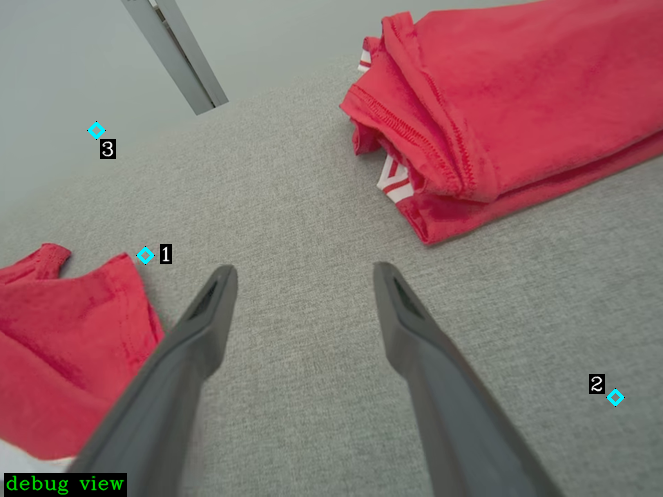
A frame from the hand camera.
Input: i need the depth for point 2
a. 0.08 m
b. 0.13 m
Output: b
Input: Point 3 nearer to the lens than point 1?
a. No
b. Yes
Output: a
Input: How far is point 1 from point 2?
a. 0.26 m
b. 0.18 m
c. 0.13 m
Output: a
